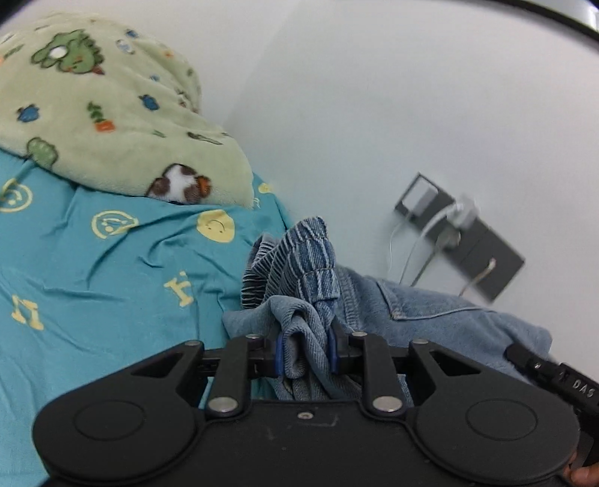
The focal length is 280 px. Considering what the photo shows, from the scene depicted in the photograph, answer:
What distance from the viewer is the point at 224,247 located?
0.38m

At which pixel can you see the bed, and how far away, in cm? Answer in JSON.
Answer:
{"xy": [93, 269], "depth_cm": 22.9}

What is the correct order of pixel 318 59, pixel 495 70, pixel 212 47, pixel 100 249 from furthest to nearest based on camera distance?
pixel 212 47
pixel 318 59
pixel 495 70
pixel 100 249

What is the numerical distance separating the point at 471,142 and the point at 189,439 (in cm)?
50.6

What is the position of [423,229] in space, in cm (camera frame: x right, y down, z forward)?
(19.5, -4.5, 43.3)

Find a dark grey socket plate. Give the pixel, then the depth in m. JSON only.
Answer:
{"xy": [467, 240], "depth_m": 0.382}

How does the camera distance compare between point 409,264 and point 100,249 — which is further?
point 409,264

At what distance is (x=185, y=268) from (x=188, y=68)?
833mm

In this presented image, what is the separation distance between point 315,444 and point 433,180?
471 mm

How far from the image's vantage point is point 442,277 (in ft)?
1.34

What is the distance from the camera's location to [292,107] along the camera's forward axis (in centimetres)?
72.0

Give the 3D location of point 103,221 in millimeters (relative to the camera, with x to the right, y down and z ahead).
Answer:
(-263, -45, 288)

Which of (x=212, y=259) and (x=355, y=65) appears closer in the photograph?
(x=212, y=259)

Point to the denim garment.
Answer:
[431,314]

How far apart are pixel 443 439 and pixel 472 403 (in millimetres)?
16

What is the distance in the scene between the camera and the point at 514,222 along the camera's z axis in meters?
0.33

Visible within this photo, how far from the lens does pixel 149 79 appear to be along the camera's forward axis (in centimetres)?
47.2

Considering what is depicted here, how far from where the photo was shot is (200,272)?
12.19 inches

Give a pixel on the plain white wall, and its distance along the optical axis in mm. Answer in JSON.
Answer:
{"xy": [374, 112], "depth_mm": 523}

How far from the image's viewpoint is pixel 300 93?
70.7 cm

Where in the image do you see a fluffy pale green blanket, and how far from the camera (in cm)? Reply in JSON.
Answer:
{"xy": [112, 108], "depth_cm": 35.6}

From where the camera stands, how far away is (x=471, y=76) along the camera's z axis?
369 millimetres
